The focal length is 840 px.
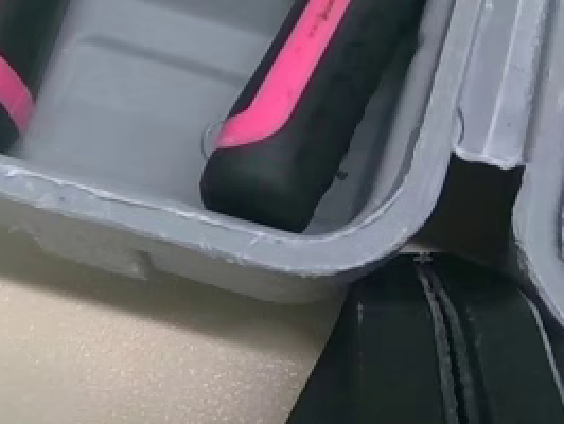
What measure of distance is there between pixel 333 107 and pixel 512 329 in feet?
0.097

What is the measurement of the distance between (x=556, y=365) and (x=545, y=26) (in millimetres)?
40

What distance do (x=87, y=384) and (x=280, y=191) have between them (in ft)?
0.105

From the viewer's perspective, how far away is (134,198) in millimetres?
82

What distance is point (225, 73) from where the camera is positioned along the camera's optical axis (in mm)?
104

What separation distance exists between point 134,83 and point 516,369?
0.059m

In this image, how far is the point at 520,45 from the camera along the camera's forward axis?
0.287 feet

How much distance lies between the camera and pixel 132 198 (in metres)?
0.082

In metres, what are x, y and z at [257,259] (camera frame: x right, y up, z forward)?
(-0.002, -0.004, 0.079)

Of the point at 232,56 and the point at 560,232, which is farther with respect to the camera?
the point at 232,56

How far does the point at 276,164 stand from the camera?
0.085 meters

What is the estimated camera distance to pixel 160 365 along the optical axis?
0.312ft

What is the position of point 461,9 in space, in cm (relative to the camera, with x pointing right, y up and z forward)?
(1.9, 2.2, 8.8)

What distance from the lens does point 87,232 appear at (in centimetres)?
8.6

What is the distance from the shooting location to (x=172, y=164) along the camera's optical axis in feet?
0.327

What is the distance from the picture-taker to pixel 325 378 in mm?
74

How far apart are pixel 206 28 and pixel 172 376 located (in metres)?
0.043

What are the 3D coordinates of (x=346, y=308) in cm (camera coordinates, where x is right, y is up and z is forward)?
(0.6, -0.9, 8.1)

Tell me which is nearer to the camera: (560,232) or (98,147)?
(560,232)

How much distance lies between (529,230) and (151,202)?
0.119ft

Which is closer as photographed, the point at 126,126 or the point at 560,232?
the point at 560,232
